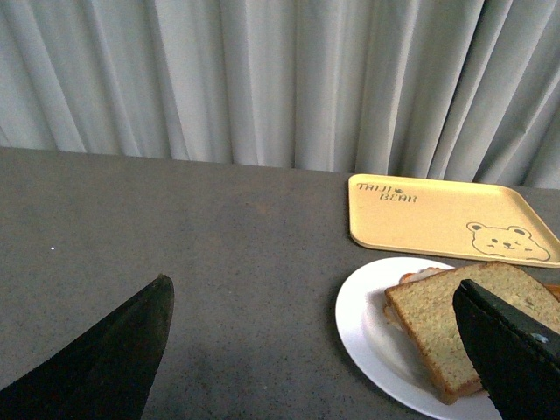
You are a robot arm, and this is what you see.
### please estimate depth for pixel (529, 14)
Give it in inches. Tell me briefly.
Close to 19.3 in.

### How far into the scene is pixel (82, 97), counting from the camera, in inches? Tell me briefly.
Around 28.0 in.

### Is pixel (76, 120) nearer the camera than pixel (192, 56), or is it the reverse? Tell me briefly.
Pixel (192, 56) is the nearer one.

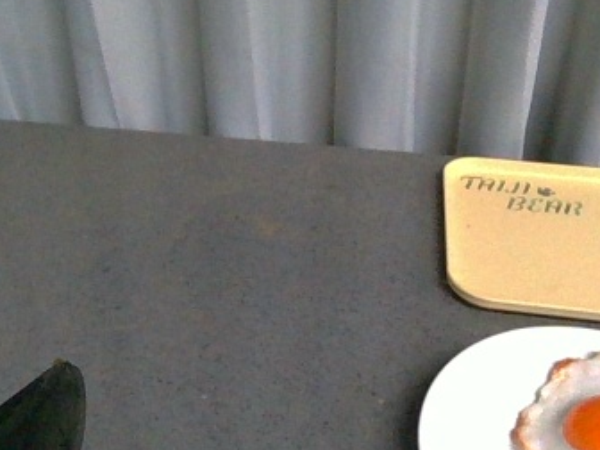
### please estimate depth for pixel (109, 443)
Give it in inches. Tell me briefly.
Close to 15.5 in.

### How far into the scene is pixel (533, 158), counting from the camera, in inches? Tell me briefly.
Around 29.2 in.

### Is pixel (8, 93) nearer the camera than pixel (75, 397), or is it the reverse? Tell me briefly.
Pixel (75, 397) is the nearer one.

